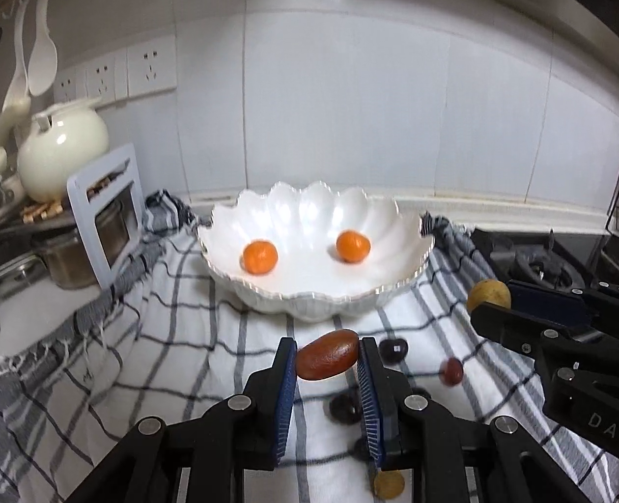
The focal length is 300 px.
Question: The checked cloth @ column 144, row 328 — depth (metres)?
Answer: 0.293 metres, roughly.

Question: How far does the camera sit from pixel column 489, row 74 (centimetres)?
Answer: About 40.7 centimetres from the camera.

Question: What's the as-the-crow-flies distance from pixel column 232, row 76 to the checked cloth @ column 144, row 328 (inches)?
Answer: ~14.6 inches

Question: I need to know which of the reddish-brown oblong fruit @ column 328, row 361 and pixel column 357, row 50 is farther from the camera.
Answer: Pixel column 357, row 50, I'd say.

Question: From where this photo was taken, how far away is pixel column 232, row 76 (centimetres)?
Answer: 39.6 centimetres.

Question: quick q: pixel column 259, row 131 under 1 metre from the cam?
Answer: Yes

